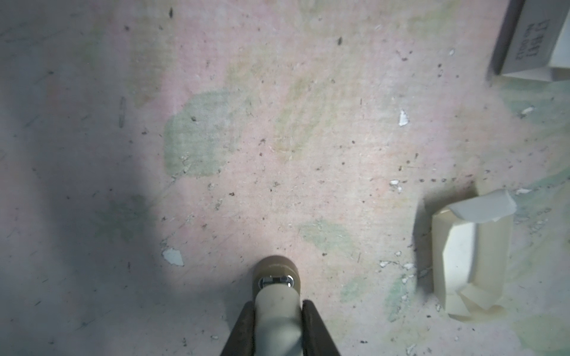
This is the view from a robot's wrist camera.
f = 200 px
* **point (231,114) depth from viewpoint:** 9.2 centimeters
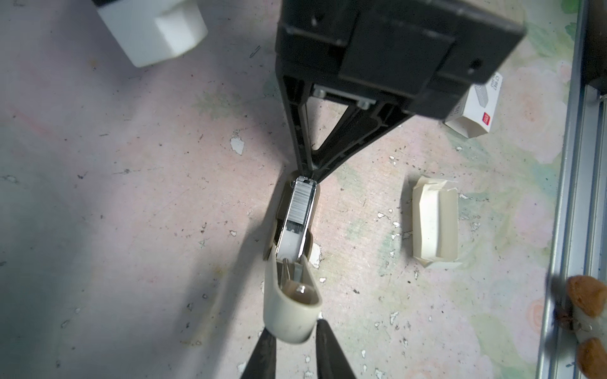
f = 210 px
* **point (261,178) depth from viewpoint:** 15.8 centimeters
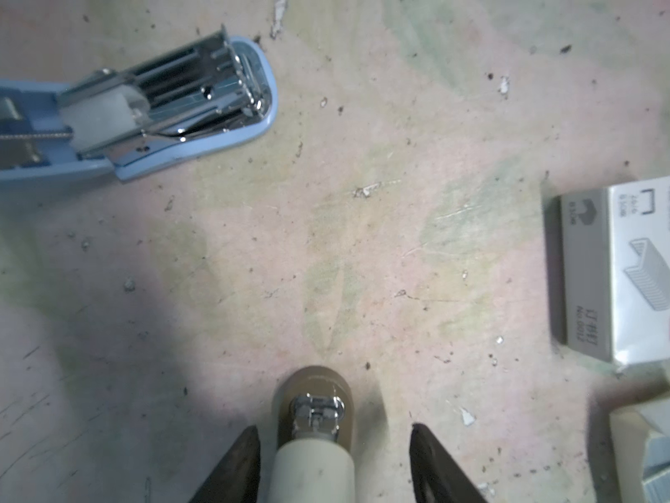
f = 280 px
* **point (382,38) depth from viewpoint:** 9.9 centimeters
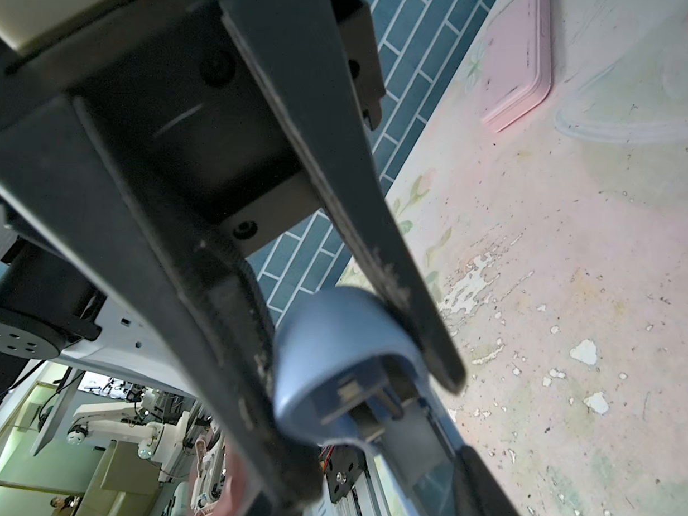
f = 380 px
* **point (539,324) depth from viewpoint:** 32.1 centimeters
